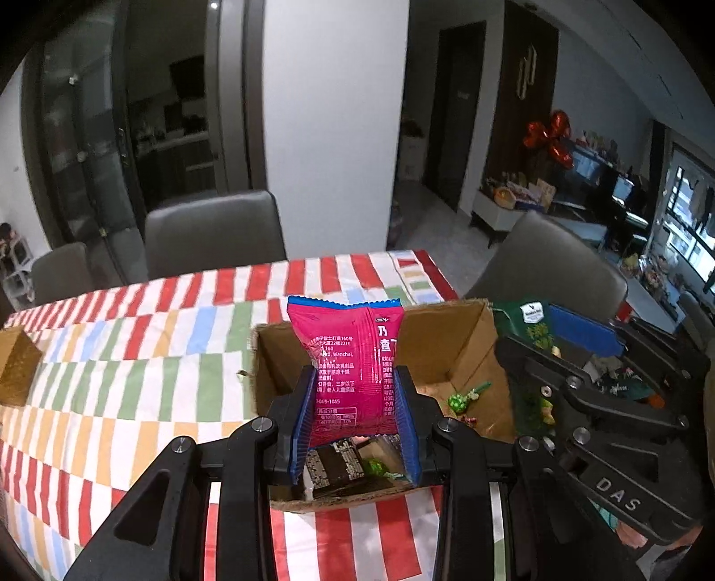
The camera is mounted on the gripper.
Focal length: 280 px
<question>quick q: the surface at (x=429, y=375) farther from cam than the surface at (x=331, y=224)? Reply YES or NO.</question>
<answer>NO</answer>
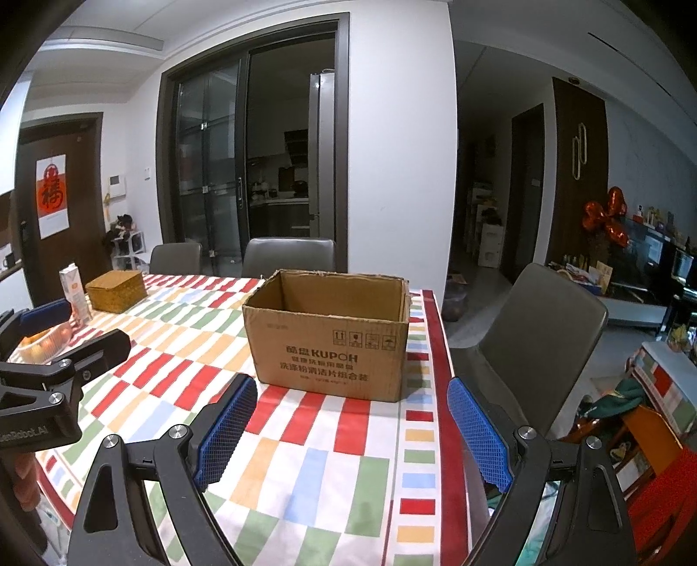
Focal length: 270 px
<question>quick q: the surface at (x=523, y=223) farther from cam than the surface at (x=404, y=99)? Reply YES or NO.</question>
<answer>YES</answer>
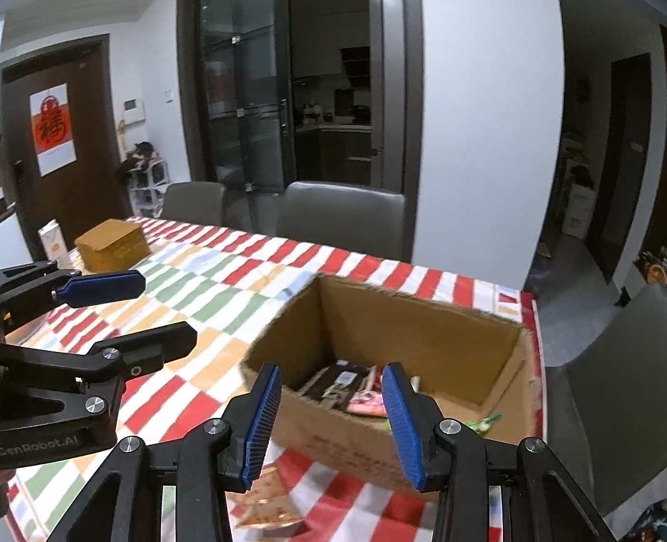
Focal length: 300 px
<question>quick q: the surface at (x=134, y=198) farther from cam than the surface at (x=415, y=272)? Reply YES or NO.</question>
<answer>YES</answer>
